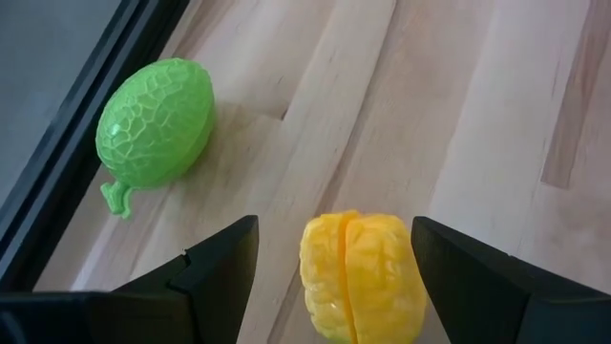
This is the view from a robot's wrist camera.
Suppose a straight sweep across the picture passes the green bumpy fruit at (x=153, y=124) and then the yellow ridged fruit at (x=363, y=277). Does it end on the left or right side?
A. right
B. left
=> A
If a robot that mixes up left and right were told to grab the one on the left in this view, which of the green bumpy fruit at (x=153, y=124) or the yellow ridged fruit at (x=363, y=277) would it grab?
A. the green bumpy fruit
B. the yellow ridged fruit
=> B
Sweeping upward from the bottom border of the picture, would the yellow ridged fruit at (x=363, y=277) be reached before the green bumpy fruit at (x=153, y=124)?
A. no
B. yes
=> B
